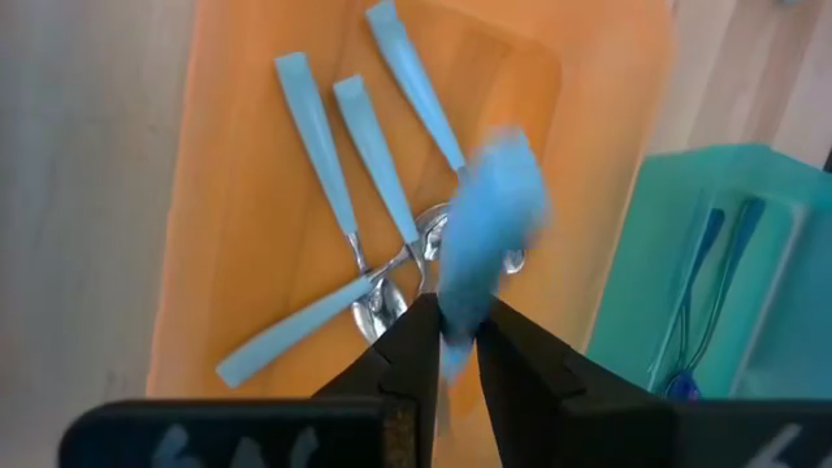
<question>Give me the side offset to the teal handle seen at (290,330), measured from the fingertips.</question>
<answer>Left by 7.8 cm.</answer>
<question>Tell me how to nudge the arm so it's aiming right at the pale-blue handle seen at (299,85).</question>
<answer>Left by 6.7 cm, then up by 5.6 cm.</answer>
<question>Along the gripper frame's vertical axis, how far is the teal handle seen at (290,330) from where the gripper points?</question>
<answer>Down by 6.5 cm.</answer>
<question>What advance is still needed to bring the fingertips level with the teal handle seen at (290,330)?</question>
<answer>About 9.2 cm.</answer>
<question>Along the tool's pointing axis, how far past the tip is the pale-blue handle seen at (299,85)?</question>
<answer>About 11.3 cm.</answer>
